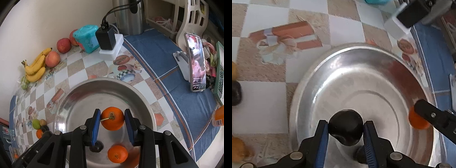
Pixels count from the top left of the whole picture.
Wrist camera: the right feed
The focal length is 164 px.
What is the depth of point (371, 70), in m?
0.254
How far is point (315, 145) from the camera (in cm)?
8.7
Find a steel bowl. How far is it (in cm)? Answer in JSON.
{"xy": [314, 78], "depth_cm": 18.5}
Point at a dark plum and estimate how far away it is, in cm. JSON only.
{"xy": [346, 126], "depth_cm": 11.4}
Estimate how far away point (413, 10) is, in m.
0.272
